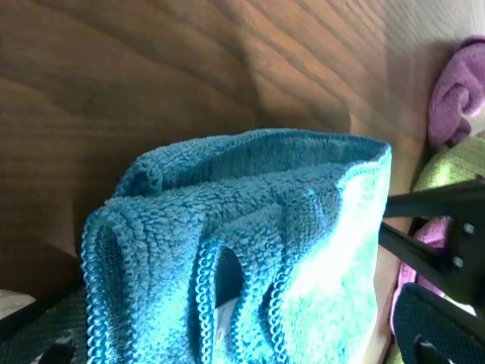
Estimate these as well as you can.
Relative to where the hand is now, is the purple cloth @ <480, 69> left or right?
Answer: Right
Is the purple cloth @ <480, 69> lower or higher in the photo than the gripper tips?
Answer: Higher
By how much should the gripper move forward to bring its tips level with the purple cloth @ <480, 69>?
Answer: 296 mm
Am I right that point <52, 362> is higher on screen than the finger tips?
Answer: No
